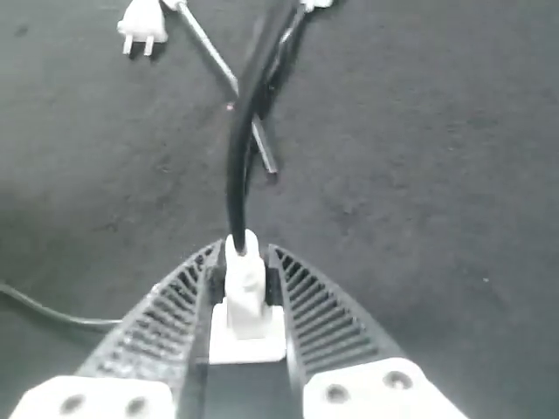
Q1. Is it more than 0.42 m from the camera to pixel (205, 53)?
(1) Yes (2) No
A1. (2)

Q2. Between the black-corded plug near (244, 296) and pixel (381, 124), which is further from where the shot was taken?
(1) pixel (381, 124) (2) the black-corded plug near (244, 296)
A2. (1)

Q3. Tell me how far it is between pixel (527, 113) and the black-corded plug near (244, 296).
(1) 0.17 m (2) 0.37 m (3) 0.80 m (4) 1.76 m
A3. (1)

